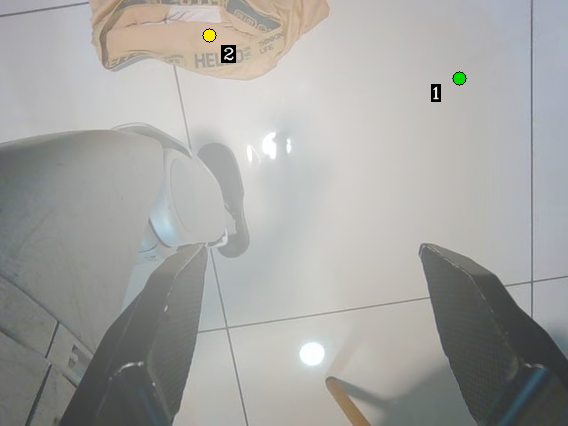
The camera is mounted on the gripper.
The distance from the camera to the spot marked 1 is 0.60 metres.
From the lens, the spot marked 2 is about 0.55 metres away.
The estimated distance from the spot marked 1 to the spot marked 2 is 0.42 metres.
